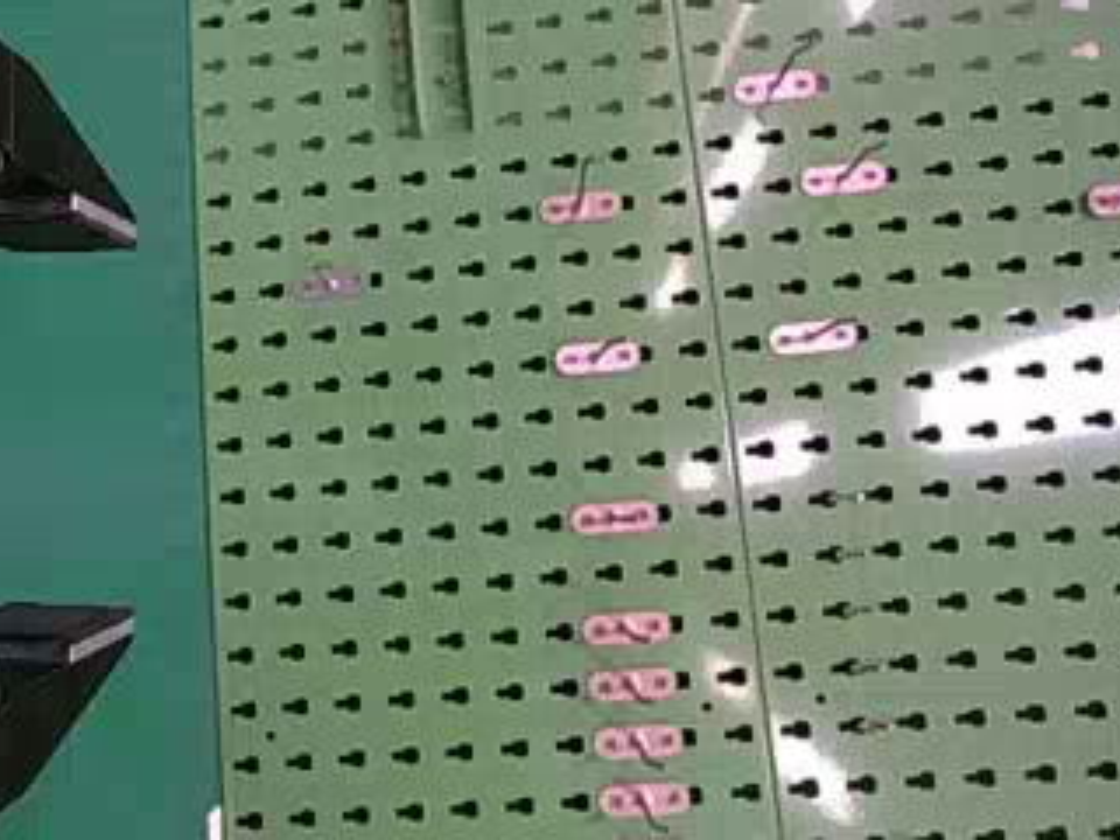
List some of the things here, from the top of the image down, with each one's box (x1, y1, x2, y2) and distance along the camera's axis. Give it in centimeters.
1. pink pegboard hook: [735, 70, 826, 105]; 71.6 cm
2. pink pegboard hook: [802, 161, 892, 196]; 70.1 cm
3. pink pegboard hook: [539, 189, 623, 224]; 72.1 cm
4. pink pegboard hook: [770, 318, 868, 357]; 68.7 cm
5. pink pegboard hook: [556, 340, 644, 378]; 70.1 cm
6. pink pegboard hook: [570, 500, 662, 536]; 68.0 cm
7. pink pegboard hook: [581, 612, 672, 648]; 67.0 cm
8. pink pegboard hook: [588, 668, 679, 704]; 66.3 cm
9. pink pegboard hook: [595, 724, 686, 763]; 65.6 cm
10. pink pegboard hook: [598, 780, 693, 819]; 65.2 cm

